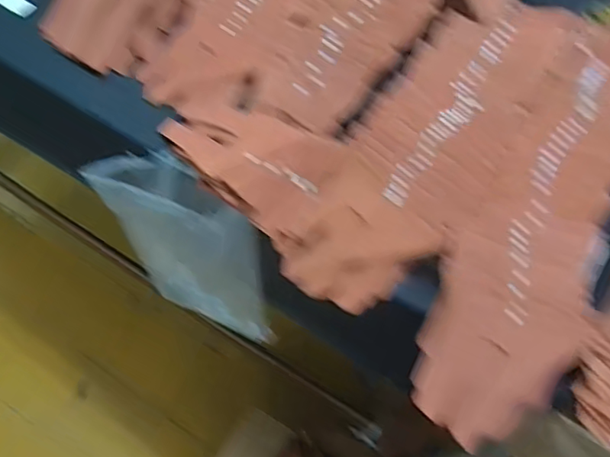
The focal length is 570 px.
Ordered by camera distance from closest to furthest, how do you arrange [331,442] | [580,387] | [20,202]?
[580,387] < [331,442] < [20,202]

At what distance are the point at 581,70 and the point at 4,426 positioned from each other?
1393mm

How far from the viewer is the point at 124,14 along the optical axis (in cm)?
84.0

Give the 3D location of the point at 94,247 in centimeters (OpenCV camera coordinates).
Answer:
(-55.6, 5.0, 142.6)

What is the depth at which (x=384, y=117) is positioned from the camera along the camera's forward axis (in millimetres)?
804

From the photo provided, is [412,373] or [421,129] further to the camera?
[421,129]

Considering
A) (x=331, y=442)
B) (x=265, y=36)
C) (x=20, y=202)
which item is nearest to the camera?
(x=265, y=36)

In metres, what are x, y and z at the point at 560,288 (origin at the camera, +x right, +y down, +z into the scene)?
(0.298, 0.072, 0.743)

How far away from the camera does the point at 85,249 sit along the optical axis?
1.427m

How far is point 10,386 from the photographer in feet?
4.379

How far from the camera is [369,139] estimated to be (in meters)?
0.788

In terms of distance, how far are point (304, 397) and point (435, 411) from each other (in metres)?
0.647

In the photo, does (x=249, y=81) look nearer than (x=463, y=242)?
No

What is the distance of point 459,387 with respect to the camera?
0.690 metres

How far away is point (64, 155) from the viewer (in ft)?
3.694

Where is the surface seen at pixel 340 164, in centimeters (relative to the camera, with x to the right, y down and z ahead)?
(4.3, -8.5, 77.3)

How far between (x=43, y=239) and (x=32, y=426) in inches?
19.00

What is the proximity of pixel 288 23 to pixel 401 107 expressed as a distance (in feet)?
0.724

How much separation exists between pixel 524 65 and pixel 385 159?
0.279m

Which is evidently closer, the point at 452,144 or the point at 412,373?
the point at 412,373

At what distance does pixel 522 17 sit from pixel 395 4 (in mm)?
195

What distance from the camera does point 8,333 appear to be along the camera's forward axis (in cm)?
139.4

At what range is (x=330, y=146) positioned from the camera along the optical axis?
776 mm
